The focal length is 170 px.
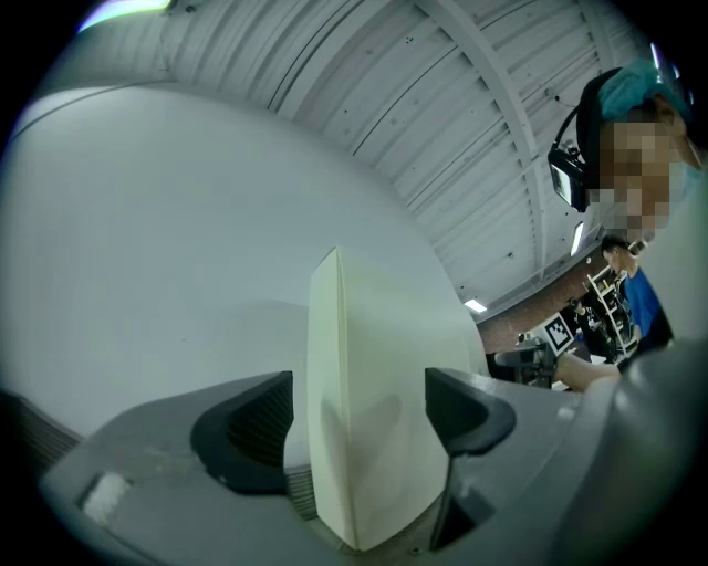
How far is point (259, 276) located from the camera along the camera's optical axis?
0.19 m

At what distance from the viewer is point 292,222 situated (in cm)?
28.5

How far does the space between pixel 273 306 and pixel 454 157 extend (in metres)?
1.84

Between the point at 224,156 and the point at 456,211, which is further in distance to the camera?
the point at 456,211

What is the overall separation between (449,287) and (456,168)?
4.522 ft

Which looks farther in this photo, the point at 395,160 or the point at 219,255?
the point at 395,160

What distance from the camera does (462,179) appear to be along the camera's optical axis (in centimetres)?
135.0

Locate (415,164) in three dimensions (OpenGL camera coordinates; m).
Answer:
(0.495, 1.082, -1.224)

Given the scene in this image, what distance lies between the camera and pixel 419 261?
1.985ft

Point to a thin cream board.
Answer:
(371, 333)

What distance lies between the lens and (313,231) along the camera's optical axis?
0.31 metres

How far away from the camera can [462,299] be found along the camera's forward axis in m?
3.63

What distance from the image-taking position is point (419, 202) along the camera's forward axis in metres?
1.56

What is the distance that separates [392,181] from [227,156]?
4.620 ft

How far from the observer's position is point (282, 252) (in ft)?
0.78

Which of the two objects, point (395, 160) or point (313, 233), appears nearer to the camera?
point (313, 233)

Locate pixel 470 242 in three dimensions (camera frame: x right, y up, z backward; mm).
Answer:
(1619, 648, -2109)

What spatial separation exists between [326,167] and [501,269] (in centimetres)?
378.4
